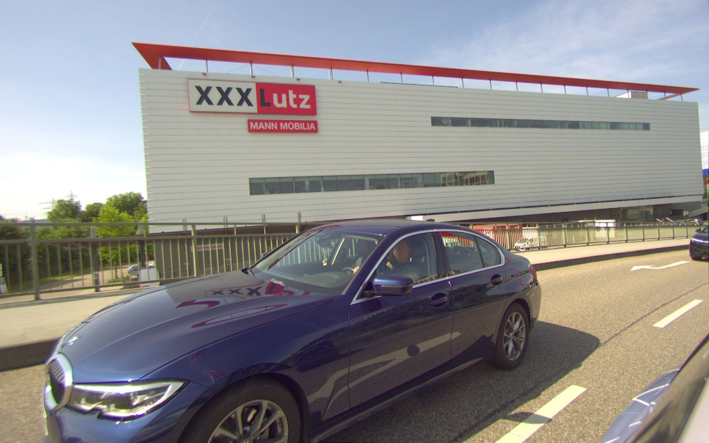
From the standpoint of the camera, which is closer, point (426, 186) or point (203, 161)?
point (203, 161)

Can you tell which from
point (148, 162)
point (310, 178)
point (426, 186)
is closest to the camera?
point (148, 162)

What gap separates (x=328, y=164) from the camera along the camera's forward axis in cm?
5689

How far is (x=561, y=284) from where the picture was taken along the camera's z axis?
8203mm

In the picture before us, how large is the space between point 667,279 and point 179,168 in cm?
5212

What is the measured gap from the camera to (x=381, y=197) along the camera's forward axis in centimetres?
5964

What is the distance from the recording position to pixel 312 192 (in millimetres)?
55974

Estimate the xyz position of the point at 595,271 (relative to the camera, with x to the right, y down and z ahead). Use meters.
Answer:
(6.88, 1.46, 10.28)

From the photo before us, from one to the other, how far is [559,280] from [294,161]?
49.2 meters

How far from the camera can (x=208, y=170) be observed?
2018 inches

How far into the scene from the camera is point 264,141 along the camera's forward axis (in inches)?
2122

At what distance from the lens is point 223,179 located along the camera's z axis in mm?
51904

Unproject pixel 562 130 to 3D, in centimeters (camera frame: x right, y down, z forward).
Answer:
(4209, -1662, 7252)

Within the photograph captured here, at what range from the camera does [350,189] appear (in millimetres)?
57955

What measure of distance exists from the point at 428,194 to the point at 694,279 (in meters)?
53.8

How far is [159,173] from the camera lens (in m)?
49.3

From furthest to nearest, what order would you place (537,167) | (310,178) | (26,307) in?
(537,167) → (310,178) → (26,307)

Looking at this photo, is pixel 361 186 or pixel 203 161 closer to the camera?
pixel 203 161

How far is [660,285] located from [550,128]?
73311mm

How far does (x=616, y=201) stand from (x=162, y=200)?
7885 cm

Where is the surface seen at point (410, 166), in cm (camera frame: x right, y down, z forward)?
(1024, -824, 6152)

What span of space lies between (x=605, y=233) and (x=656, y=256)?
6487 mm
